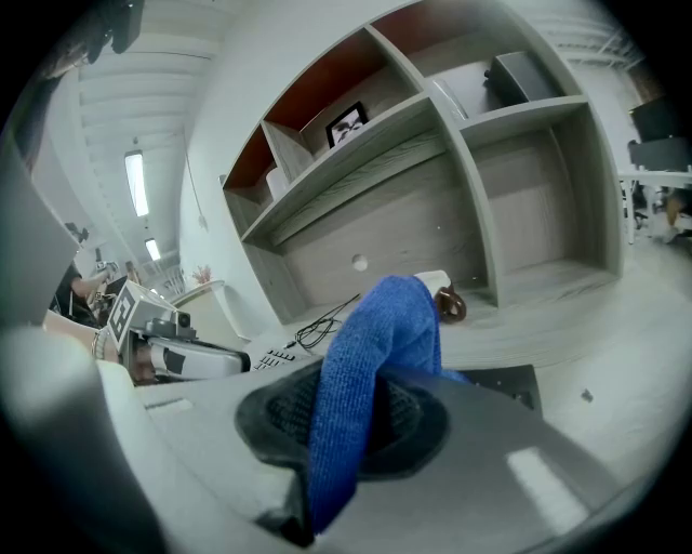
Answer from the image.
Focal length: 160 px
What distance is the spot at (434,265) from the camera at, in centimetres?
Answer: Close to 36.4 cm.
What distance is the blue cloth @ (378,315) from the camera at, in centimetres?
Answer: Close to 8.8 cm.
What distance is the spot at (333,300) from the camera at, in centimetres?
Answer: Close to 57.7 cm.
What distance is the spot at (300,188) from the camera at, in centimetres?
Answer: Close to 33.1 cm.
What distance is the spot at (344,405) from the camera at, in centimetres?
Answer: Close to 6.7 cm.
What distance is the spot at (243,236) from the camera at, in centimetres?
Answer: Close to 48.5 cm.
